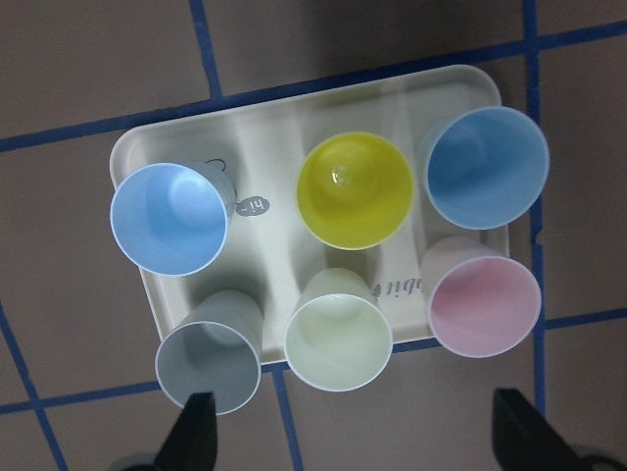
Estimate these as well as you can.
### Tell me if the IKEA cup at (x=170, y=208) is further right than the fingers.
no

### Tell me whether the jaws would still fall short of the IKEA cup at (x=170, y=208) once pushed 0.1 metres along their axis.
yes

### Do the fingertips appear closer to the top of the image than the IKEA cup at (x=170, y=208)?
no

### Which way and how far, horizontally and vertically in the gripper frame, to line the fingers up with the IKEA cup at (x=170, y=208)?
left 0.129 metres, up 0.059 metres

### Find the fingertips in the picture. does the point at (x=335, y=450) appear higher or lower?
lower

